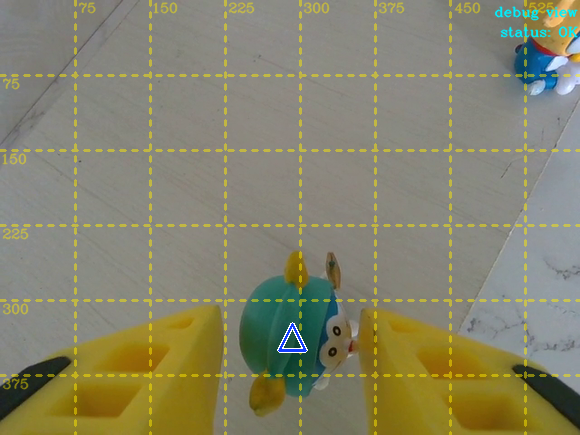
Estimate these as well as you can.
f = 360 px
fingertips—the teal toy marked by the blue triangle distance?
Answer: Estimated at 1.9 cm.
